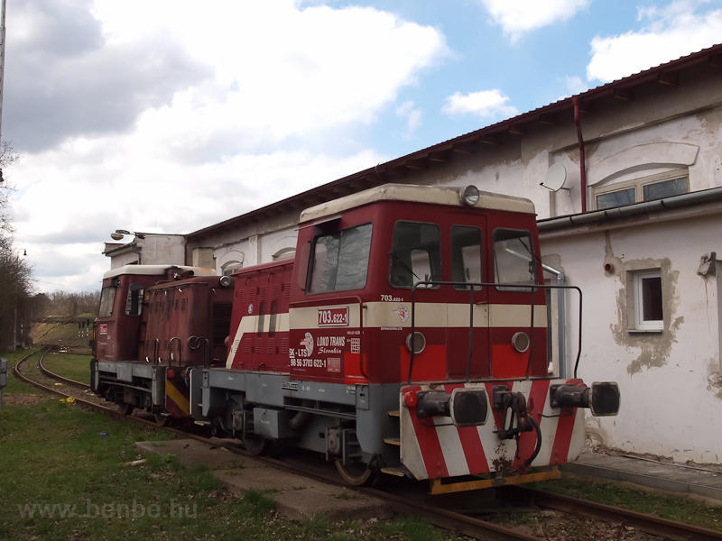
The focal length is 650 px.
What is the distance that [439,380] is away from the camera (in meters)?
6.31

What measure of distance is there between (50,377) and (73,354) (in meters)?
20.6

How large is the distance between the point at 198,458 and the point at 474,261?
4588mm

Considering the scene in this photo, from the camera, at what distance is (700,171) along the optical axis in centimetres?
838

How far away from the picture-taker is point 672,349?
824 centimetres

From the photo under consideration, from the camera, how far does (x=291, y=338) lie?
289 inches

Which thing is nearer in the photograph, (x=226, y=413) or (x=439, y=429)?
(x=439, y=429)

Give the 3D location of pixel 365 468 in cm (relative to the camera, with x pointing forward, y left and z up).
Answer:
(691, -4, -212)

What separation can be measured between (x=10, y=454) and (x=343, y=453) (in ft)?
17.8

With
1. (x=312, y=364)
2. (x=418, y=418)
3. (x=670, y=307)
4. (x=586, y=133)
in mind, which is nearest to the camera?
(x=418, y=418)

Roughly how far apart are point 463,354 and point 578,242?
385 cm

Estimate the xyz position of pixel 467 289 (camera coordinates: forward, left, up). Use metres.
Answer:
(6.60, -1.09, -0.20)

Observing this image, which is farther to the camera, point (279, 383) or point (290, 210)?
point (290, 210)

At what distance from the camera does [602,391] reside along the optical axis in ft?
20.4

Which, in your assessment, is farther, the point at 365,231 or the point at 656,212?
the point at 656,212

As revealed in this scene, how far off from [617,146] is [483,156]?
2716mm

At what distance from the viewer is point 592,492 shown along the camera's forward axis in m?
6.92

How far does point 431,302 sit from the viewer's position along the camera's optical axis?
6340 mm

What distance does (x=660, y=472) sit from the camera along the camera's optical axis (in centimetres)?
747

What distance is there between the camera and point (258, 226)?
1936 centimetres

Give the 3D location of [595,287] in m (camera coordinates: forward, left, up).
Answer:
(9.19, -3.34, -0.24)

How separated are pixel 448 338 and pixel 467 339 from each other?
23 cm

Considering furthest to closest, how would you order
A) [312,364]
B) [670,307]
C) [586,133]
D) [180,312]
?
[180,312] → [586,133] → [670,307] → [312,364]
